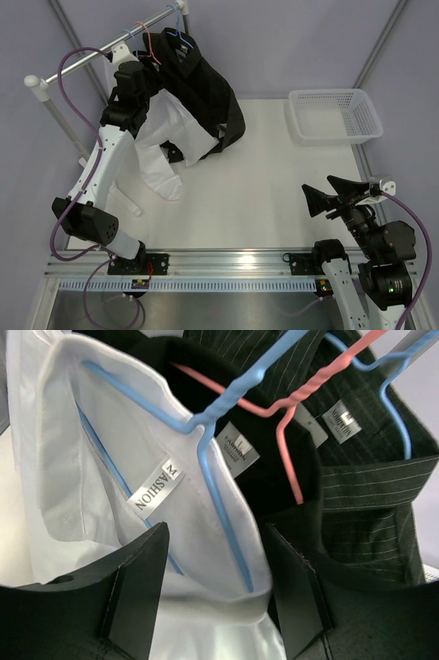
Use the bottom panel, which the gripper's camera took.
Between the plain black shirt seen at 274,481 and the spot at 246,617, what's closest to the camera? the spot at 246,617
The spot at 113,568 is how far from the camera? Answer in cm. 8.5 centimeters
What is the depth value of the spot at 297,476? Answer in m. 0.154 meters
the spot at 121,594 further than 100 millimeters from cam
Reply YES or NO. NO
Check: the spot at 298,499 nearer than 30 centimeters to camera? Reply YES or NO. YES
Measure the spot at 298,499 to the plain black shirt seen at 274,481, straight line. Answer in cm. 2.8 centimeters
